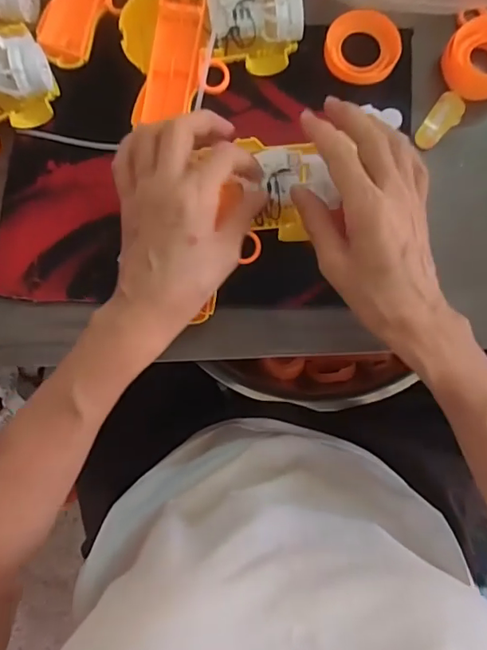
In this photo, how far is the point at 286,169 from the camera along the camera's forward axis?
344 mm

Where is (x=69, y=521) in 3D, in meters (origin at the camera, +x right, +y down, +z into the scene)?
(-0.184, 0.206, 0.537)

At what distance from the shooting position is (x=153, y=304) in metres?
0.29

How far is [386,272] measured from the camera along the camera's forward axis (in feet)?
0.94

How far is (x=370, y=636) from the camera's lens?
0.22 meters

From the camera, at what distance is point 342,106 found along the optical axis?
309mm

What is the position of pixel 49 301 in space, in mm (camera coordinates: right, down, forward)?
(-147, -19, 375)

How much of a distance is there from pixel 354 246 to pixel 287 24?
0.19m

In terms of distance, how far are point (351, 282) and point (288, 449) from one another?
0.563 feet

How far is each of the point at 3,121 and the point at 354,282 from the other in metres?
0.29

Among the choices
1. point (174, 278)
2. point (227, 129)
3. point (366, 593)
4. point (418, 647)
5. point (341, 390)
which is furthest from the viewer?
point (341, 390)

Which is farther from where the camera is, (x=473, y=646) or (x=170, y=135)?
(x=170, y=135)

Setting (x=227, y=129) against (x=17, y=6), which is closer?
(x=227, y=129)

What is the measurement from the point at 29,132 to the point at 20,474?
0.25m

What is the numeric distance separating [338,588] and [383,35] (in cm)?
38.0

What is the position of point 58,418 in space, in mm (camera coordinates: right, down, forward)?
(-107, 53, 291)

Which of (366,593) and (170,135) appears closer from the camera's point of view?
(366,593)

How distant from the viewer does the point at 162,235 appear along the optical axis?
285 millimetres

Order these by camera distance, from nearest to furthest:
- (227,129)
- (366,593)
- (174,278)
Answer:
(366,593) → (174,278) → (227,129)

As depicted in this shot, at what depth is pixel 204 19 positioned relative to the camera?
361 millimetres

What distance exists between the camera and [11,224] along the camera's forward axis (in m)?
0.38

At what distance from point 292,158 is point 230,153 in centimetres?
6.7

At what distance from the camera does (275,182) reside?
13.41 inches
